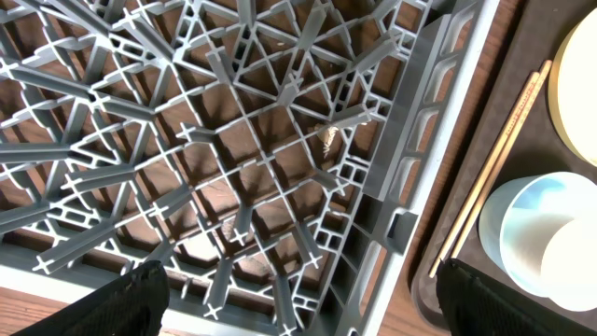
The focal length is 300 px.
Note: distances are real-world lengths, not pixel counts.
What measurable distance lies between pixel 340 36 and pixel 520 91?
204mm

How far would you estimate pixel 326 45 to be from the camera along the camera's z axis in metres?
0.28

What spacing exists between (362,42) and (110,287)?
285 millimetres

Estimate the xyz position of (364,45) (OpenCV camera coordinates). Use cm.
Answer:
(6.1, -11.9, 29.1)

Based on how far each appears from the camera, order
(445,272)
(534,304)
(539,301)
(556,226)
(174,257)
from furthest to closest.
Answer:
(539,301), (174,257), (556,226), (445,272), (534,304)

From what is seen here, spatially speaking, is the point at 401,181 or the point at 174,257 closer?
the point at 401,181

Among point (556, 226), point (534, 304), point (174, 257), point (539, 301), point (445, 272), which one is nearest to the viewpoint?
point (534, 304)

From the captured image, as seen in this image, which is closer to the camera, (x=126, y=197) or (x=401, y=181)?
(x=401, y=181)

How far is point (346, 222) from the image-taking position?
297mm

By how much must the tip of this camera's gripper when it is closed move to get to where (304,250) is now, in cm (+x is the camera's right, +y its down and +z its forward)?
(0.4, 2.9, 13.6)

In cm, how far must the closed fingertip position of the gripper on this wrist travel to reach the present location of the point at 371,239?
16.4

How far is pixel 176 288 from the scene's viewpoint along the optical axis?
11.25 inches

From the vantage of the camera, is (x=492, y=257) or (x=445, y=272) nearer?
(x=445, y=272)

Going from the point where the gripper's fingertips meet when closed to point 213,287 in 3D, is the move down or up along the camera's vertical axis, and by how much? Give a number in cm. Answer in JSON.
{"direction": "down", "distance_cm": 5.6}

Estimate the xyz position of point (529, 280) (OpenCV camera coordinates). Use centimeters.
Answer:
(18.9, 9.2, 24.8)

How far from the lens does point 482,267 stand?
0.33 m

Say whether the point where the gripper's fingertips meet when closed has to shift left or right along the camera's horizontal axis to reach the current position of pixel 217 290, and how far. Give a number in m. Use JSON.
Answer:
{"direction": "left", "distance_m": 0.061}

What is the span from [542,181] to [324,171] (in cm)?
22.2

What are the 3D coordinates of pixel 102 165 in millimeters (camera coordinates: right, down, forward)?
(-175, -3, 265)

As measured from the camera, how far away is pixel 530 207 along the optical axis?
0.27 m

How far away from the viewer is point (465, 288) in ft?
0.26

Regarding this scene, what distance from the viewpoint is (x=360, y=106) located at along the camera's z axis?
234 millimetres

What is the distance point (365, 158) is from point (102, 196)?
249 millimetres

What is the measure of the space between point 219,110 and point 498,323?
0.26m

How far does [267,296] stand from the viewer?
0.973 feet

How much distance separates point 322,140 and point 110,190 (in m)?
0.20

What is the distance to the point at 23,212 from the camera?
235 millimetres
